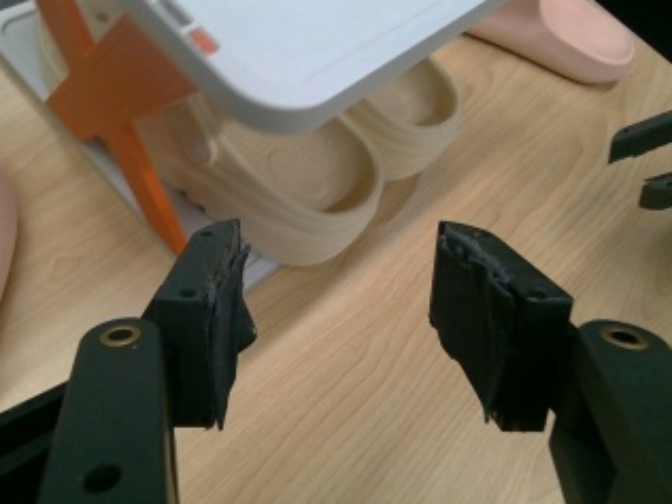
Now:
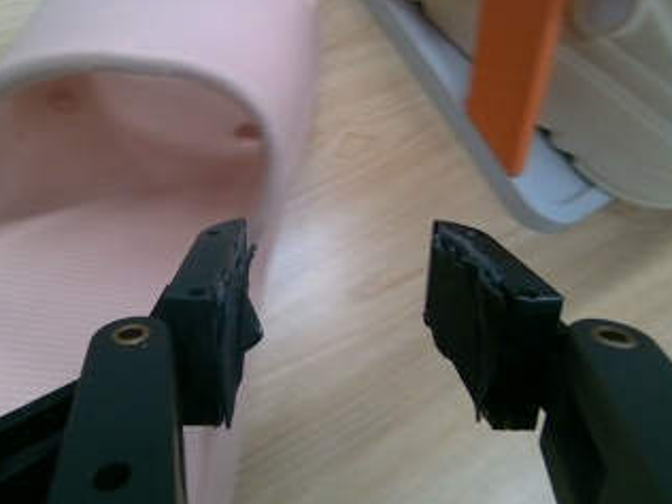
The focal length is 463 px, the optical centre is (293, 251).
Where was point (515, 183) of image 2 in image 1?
hidden
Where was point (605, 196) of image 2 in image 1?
[271, 263]
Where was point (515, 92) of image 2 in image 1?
[157, 214]
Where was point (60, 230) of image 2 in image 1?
out of view
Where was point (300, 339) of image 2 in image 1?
hidden
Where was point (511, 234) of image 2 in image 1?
hidden
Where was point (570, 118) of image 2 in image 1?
[221, 214]
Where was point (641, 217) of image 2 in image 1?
[318, 266]
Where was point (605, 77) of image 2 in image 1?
[220, 190]
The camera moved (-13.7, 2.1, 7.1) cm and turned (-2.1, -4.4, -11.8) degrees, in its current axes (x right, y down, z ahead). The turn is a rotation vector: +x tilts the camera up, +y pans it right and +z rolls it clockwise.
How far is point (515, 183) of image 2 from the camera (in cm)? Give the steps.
Same point in image 1: hidden, so can't triangulate
Depth: about 20.4 cm
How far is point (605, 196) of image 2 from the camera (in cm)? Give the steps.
Same point in image 1: (271, 263)
Lens distortion: small
Without the rotation = (271, 263) rotated by (2.1, 4.4, 11.8) degrees = (306, 245)
Parallax in x = 306 - 605 = -299 px
Pixels from centre = 306 - 293 = 13 px
Depth = (focal length * move right - pixels from centre * move ahead) / parallax = (463 * (-13.7) - 13 * 7.1) / (-299) = (-6343.1 - 92.3) / (-299) = -6435.4 / (-299) = 21.5 cm
